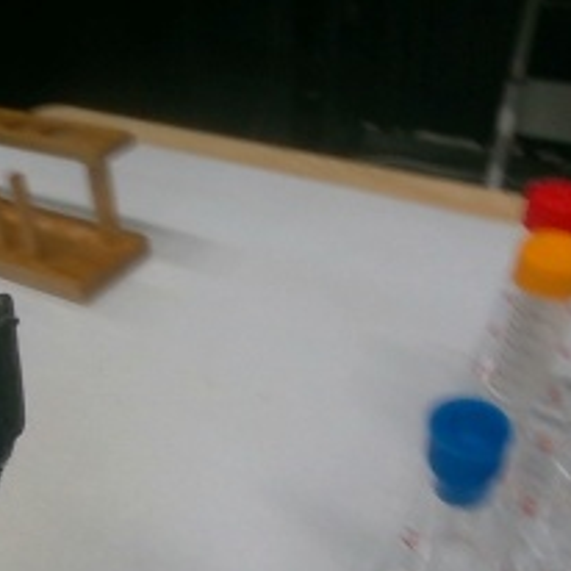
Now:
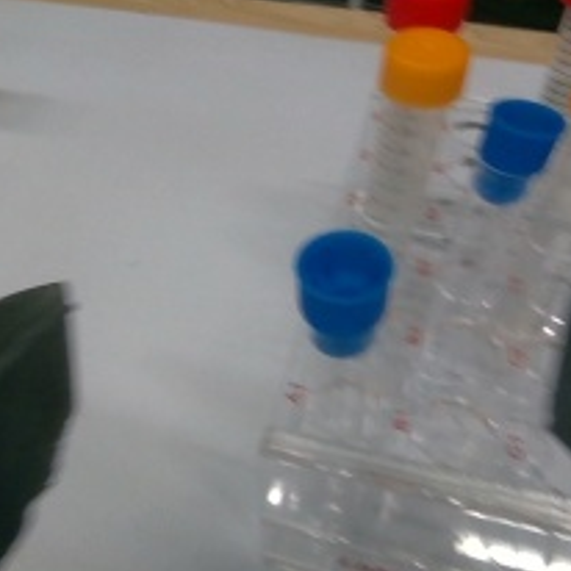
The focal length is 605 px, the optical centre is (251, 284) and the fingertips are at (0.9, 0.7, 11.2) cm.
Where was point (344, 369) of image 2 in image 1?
[459, 524]
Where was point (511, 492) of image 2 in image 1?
out of view
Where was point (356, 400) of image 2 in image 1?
[468, 556]
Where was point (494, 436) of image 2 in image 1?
out of view
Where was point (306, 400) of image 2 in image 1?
[419, 546]
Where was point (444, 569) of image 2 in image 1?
out of view
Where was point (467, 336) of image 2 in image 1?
out of view
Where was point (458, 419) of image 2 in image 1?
out of view
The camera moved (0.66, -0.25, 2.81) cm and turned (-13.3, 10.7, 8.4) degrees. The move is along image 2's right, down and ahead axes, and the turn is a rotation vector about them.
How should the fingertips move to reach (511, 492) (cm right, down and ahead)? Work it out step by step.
Same point in image 1: out of view, so can't triangulate
Depth ~ 12.0 cm
Right of the camera = (x - centre x) * depth / focal length = (511 - 251) * 12.0 / 605 = 5.2 cm
Down from the camera = (y - centre y) * depth / focal length = (492 - 284) * 12.0 / 605 = 4.1 cm
Offset = (right, down, depth) - fingertips = (5.2, 4.1, 12.0) - (0.9, 0.7, 11.2) = (4.3, 3.4, 0.8) cm
If I closed now, would that point be between the fingertips? no
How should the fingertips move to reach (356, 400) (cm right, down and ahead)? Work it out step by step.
Same point in image 1: (468, 556)
Lens distortion: small
Corrected for the turn = (468, 556) rotated by (13.3, -10.7, -8.4) degrees = (361, 370)
Shift in y = 370 - 400 = -30 px
Pixels from centre = 370 - 284 = 86 px
Depth = (focal length * move down - pixels from centre * move ahead) / shift = (605 * (-0.25) - 86 * 2.81) / (-30) = (-151.25 - 241.66) / (-30) = -392.91 / (-30) = 13.1 cm
Right of the camera = (x - centre x) * depth / focal length = (356 - 251) * 13.1 / 605 = 2.3 cm
Down from the camera = (y - centre y) * depth / focal length = (400 - 284) * 13.1 / 605 = 2.5 cm
Offset = (right, down, depth) - fingertips = (2.3, 2.5, 13.1) - (0.9, 0.7, 11.2) = (1.4, 1.8, 1.9) cm
If I closed now, would that point be between the fingertips? no
